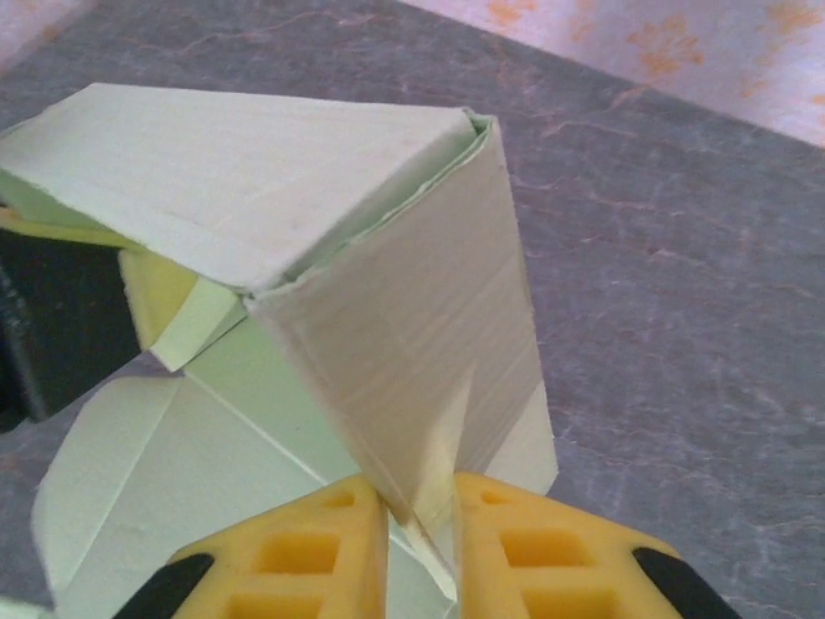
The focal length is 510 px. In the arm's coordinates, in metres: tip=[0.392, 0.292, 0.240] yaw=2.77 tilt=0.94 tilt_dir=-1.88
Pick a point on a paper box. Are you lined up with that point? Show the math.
Paper box: at (322, 261)
Going straight down, the gripper lands at: (419, 494)
Gap right in the picture ≈ -0.008 m
Gap up in the picture ≈ 0.021 m
Picture right, in the arm's axes = (cos(yaw), sin(yaw)) = (cos(2.77), sin(2.77)) = (-0.932, 0.363)
Picture up, in the arm's axes = (-sin(yaw), cos(yaw)) = (-0.363, -0.932)
Move = gap right · picture right + gap up · picture up = -0.008 · (-0.932, 0.363) + 0.021 · (-0.363, -0.932) = (0.000, -0.022) m
New position = tip + move = (0.392, 0.292) + (0.000, -0.022) = (0.392, 0.270) m
Length of the move = √(0.000² + (-0.022)²) = 0.022 m
Lined up (within 0.02 m)? 0.022 ≥ 0.02, so no
